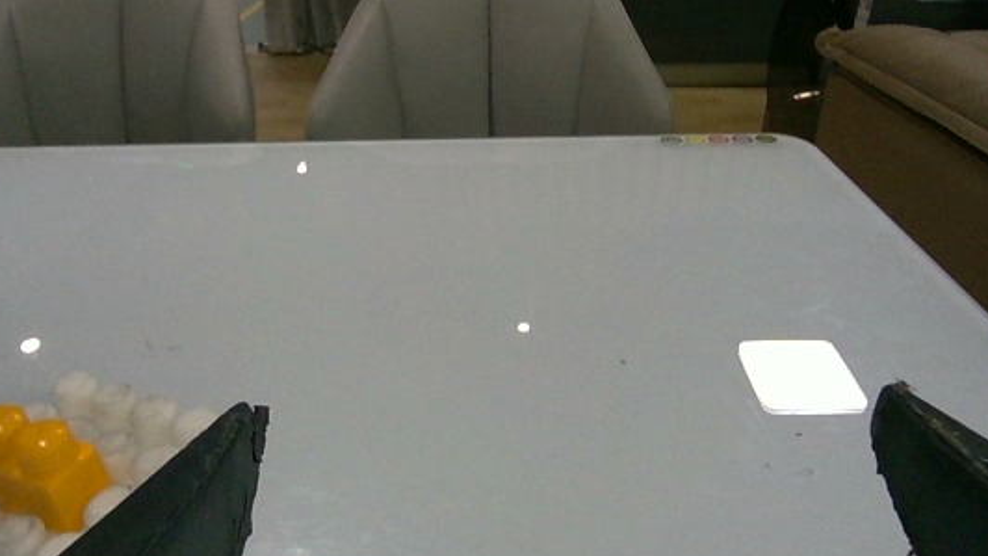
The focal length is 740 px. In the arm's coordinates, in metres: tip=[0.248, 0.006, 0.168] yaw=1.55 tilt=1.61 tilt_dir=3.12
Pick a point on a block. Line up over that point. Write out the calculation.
Block: at (30, 462)
Where the gripper would land: below the image
Error right in the image ≈ -0.234 m
Error up in the image ≈ 0.190 m
Image right, in the arm's axes = (cos(yaw), sin(yaw)) = (cos(1.55), sin(1.55)) = (0.021, 1.000)
Image up, in the arm's axes = (-sin(yaw), cos(yaw)) = (-1.000, 0.021)
Move = error right · image right + error up · image up = -0.234 · (0.021, 1.000) + 0.190 · (-1.000, 0.021) = (-0.195, -0.230) m
Target = tip + move = (0.248, 0.006) + (-0.195, -0.230) = (0.053, -0.224) m
Distance to move = √((-0.195)² + (-0.230)²) = 0.302 m
Lined up before moving (within 0.02 m)? 0.302 ≥ 0.02, so no
